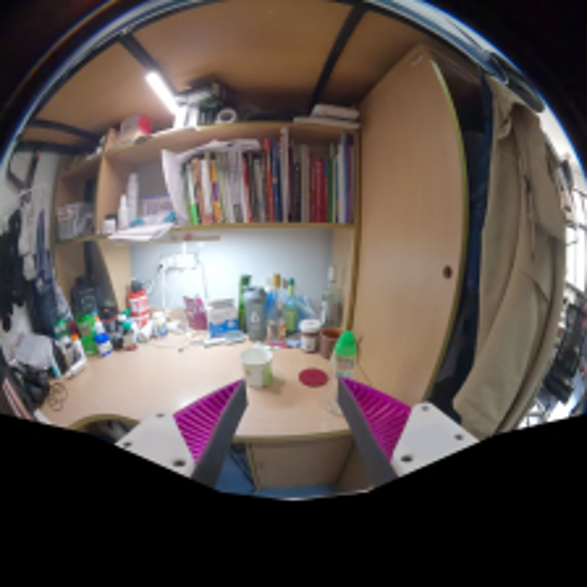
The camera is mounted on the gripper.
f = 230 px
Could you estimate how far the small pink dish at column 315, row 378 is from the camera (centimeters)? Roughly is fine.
It's about 69 centimeters away.

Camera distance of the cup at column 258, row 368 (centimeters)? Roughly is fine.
The camera is 61 centimeters from the cup at column 258, row 368.

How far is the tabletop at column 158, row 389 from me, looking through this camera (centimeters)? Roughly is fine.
I'd say 56 centimeters.

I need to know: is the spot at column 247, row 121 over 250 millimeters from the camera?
yes

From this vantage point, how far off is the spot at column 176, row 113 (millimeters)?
About 533 millimeters.

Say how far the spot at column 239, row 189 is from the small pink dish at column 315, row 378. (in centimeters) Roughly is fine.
~67 centimeters

